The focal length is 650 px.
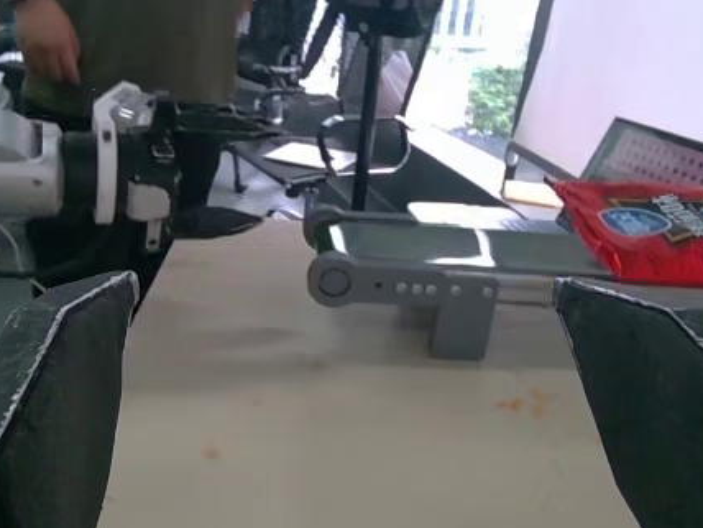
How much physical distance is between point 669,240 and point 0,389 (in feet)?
1.766

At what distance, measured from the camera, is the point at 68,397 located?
72mm

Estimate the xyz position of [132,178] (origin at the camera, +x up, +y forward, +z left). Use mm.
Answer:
(53, 393, 136)

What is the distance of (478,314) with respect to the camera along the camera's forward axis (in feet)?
1.614

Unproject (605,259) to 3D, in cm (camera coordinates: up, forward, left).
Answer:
(0.4, 52.1, -19.6)

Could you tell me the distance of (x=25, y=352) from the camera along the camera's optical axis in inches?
2.67

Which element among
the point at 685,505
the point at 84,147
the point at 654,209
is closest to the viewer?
the point at 685,505

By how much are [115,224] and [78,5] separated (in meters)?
0.641

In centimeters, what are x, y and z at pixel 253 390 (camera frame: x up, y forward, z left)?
(-8.3, 43.0, 6.5)

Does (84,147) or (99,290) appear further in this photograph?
(84,147)

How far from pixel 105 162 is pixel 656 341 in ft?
1.167

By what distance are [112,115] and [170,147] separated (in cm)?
4.4

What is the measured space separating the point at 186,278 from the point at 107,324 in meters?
0.487

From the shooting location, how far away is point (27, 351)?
68 millimetres

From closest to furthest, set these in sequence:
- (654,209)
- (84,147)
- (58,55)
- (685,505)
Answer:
1. (685,505)
2. (84,147)
3. (654,209)
4. (58,55)

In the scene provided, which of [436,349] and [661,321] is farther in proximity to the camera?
[436,349]

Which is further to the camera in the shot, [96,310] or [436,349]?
[436,349]

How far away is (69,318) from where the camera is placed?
0.249ft

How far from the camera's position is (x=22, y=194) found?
363 mm

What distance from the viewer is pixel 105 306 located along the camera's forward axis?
0.288ft

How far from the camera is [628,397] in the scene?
0.294 feet

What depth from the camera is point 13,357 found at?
67 mm
